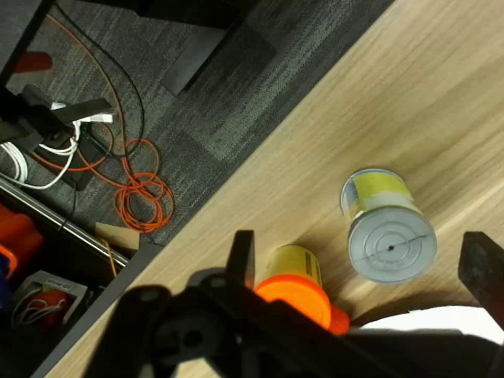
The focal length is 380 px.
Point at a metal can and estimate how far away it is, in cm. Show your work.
Position in the image: (390, 237)
Edge pixels: (349, 231), (425, 219)
Size in the image = √((425 - 349)² + (231 - 219)²) = 77 px
True size ≈ 3.9 cm
Depth = focal length × true size / size in the image = 380 × 3.9 / 77 = 19.2 cm
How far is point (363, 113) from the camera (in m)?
0.238
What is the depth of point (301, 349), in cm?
8.2
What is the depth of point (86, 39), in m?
1.296
